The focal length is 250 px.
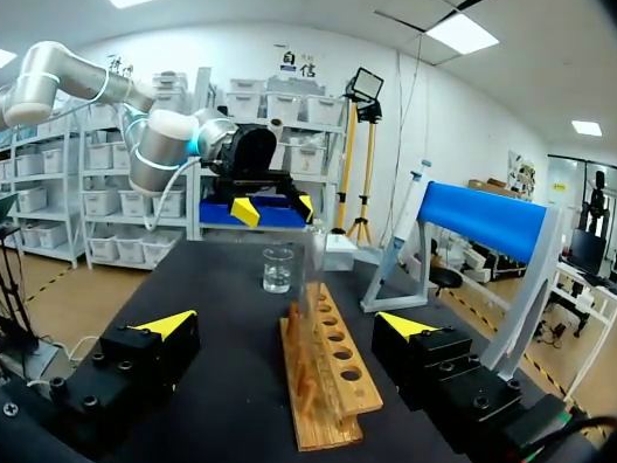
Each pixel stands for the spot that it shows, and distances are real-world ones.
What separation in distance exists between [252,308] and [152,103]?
0.696m

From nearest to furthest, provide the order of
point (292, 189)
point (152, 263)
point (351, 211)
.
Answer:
point (292, 189)
point (152, 263)
point (351, 211)

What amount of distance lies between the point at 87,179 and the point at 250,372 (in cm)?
282.6

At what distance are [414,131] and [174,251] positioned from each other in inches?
109.99

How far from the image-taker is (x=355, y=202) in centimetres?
257.3

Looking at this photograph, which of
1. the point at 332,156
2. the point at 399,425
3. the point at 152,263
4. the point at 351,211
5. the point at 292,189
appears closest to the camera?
the point at 399,425

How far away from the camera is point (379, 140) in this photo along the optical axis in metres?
2.482

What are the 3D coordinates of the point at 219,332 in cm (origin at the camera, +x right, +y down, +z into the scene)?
(-14.3, 16.6, 35.9)

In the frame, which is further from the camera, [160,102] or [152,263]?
[152,263]

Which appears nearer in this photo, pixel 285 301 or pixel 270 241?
pixel 285 301

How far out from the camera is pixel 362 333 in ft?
1.308

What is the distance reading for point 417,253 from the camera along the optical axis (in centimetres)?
250.9

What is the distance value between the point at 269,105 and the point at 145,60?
5.406ft

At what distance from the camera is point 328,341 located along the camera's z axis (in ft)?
0.826

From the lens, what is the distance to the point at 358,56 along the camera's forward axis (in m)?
2.185

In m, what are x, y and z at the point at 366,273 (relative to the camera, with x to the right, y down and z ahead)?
(0.159, 0.113, 0.658)

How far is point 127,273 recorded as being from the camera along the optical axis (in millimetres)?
1810

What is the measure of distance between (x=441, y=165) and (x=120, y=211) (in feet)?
11.915

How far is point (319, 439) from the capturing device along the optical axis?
18.5 centimetres

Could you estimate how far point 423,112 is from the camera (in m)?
2.505

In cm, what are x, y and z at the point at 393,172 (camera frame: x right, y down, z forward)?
(95.8, -65.6, 260.5)

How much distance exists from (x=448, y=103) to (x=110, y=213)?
402.8 cm

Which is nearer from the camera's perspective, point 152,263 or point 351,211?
point 152,263
